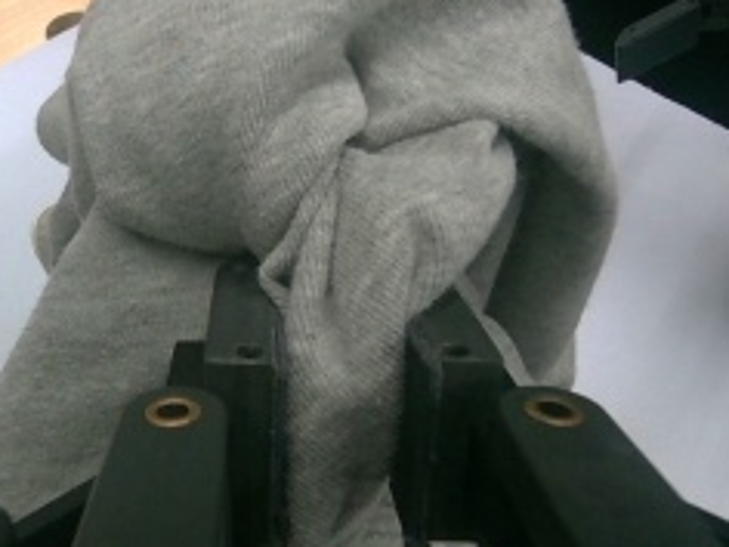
> What distance separates the spot at (693, 480) from the spot at (511, 267)? In inches, please. Answer in JSON.
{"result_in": 11.4}
> What distance separates the spot at (202, 128) from the spot at (100, 81)? In inches, please. Answer in JSON.
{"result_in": 0.7}
> What distance separates the spot at (498, 477) from the spot at (205, 78)? In inches, please. Answer in JSON.
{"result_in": 2.3}
